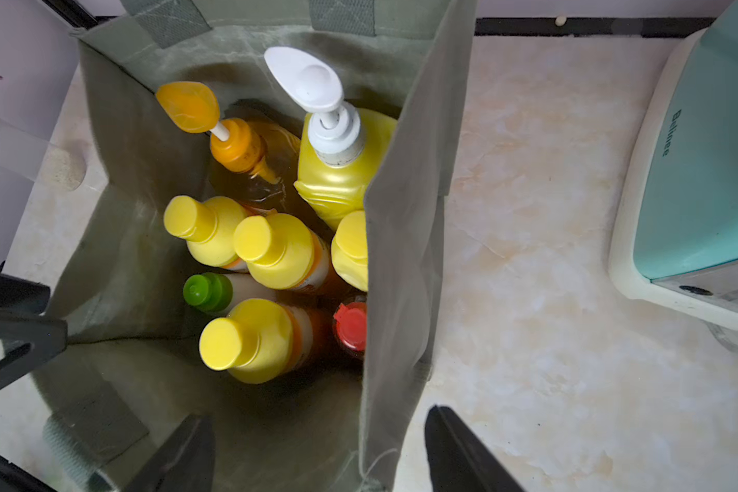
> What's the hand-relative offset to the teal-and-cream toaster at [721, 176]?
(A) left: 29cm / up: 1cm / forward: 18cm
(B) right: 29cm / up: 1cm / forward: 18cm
(B) right: 29cm / up: 1cm / forward: 18cm
